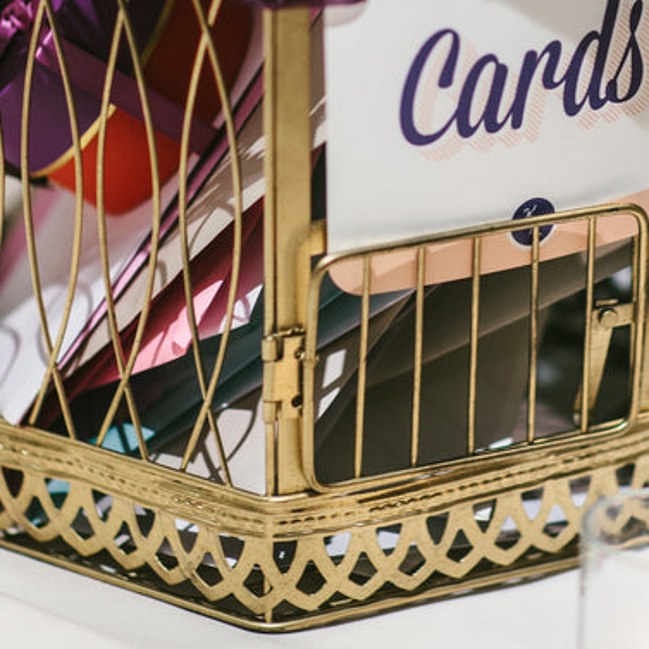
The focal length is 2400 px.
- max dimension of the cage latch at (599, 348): 4.3 cm
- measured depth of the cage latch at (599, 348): 87.4 cm
